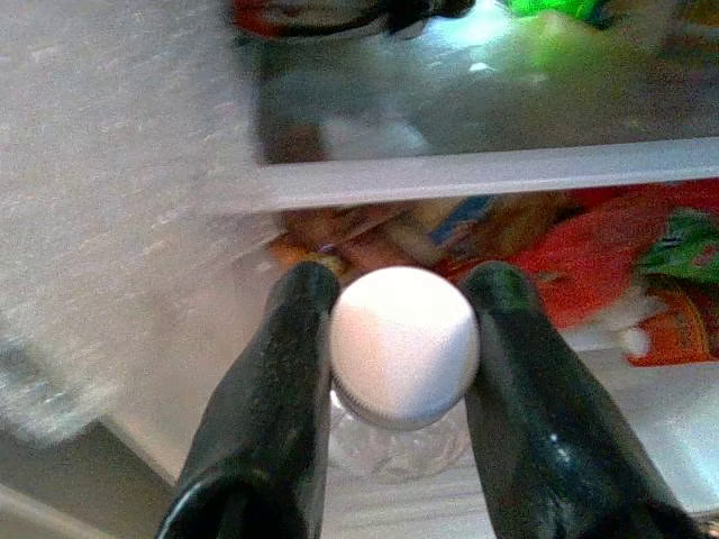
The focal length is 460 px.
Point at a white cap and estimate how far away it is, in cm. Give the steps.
Location: (402, 326)
Endpoints: (403, 266), (403, 428)
Size in pixels = 428 - 266 = 162 px
True size ≈ 2.9 cm
Distance = focal length × true size / size in pixels = 460 × 2.9 / 162 = 8.2 cm
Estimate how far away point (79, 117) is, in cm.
13.5
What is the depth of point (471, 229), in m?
0.447
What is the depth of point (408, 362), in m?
0.079
